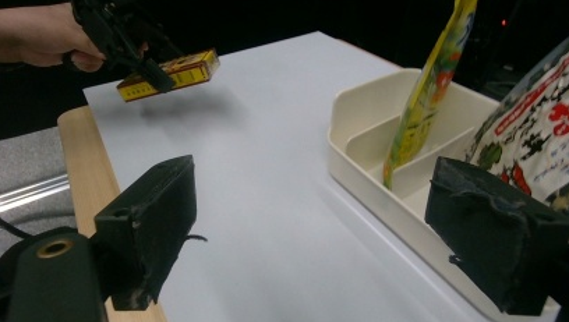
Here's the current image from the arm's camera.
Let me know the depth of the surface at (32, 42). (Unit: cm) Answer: 32.7 cm.
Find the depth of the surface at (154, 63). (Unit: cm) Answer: 33.8 cm.
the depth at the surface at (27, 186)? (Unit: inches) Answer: 46.9 in.
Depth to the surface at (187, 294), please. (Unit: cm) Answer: 24.4 cm.
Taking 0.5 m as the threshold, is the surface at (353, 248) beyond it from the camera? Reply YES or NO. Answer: NO.
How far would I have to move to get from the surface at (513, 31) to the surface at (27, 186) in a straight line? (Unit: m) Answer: 2.179 m.
